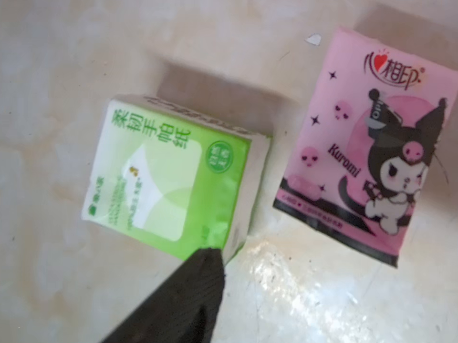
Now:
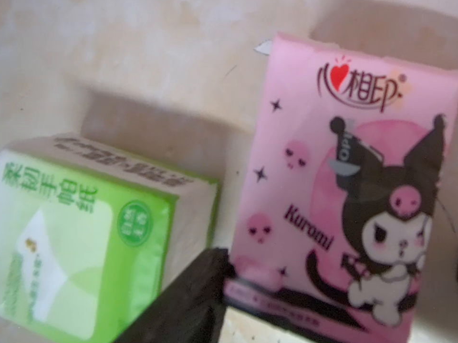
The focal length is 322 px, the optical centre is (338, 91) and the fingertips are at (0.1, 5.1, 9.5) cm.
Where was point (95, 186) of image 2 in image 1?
[188, 129]
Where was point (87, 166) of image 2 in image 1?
[179, 115]
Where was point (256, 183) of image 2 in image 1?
[311, 126]
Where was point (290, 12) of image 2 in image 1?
[334, 14]
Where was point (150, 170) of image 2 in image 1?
[222, 123]
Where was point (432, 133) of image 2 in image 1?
[437, 109]
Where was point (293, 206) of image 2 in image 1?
[335, 145]
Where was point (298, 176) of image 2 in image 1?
[342, 125]
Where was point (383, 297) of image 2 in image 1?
[388, 213]
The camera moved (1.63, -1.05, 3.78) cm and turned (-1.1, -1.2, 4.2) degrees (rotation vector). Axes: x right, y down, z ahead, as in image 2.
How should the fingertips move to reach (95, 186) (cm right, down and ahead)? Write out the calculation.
Match in image 1: (188, 129)
Lens distortion: small
Corrected for the turn = (188, 129) rotated by (1.1, 1.2, -4.2) degrees = (199, 133)
Disparity in x = 199 − 95 = 104 px
Pixels from centre = 199 − 338 = -139 px
Depth = (focal length × move right − pixels from centre × move ahead) ÷ disparity = (322 × 1.63 − (-139) × 3.78) ÷ 104 = (524.86 − (-525.42)) ÷ 104 = 1050.28 ÷ 104 = 10.1 cm
Right of the camera ≈ -7.7 cm
Down from the camera ≈ 2.8 cm
From the fingertips = (right, down, depth) − fingertips = (-7.7, 2.8, 10.1) − (0.1, 5.1, 9.5) = (-7.8, -2.3, 0.6) cm
If I closed now, would that point be between the fingertips? no
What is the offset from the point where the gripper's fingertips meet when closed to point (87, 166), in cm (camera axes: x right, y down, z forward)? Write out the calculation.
Match in image 1: (179, 115)
Lens distortion: small
Corrected for the turn = (179, 115) rotated by (1.1, 1.2, -4.2) degrees = (189, 120)
Disparity in x = 189 − 87 = 102 px
Pixels from centre = 189 − 338 = -149 px
Depth = (focal length × move right − pixels from centre × move ahead) ÷ disparity = (322 × 1.63 − (-149) × 3.78) ÷ 102 = (524.86 − (-563.22)) ÷ 102 = 1088.08 ÷ 102 = 10.7 cm
Right of the camera ≈ -8.4 cm
Down from the camera ≈ 2.3 cm
From the fingertips = (right, down, depth) − fingertips = (-8.4, 2.3, 10.7) − (0.1, 5.1, 9.5) = (-8.5, -2.8, 1.2) cm
If I closed now, would that point be between the fingertips? no
